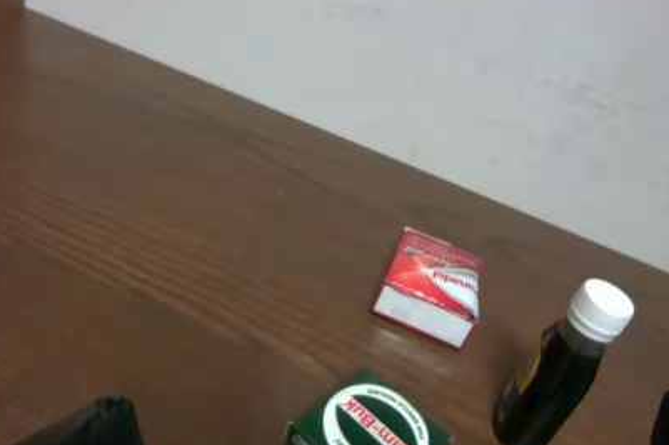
(1) Picture a shutter sliding down over the image from the top. Which gets covered first: the dark bottle at (541, 395) or the white cap at (601, 304)?
Solution: the white cap
(2) Which side should I shove the dark bottle at (541, 395) from, left or right, so it slides out of the frame across the more distant side edge?
Solution: right
(3) If the robot shifts sideways to the camera's right, does it go toward or away from the white cap at (601, 304)?
Solution: toward
(4) Picture a shutter sliding up over the image from the bottom. Which gets covered first: the dark bottle at (541, 395) or the white cap at (601, 304)?
Solution: the dark bottle
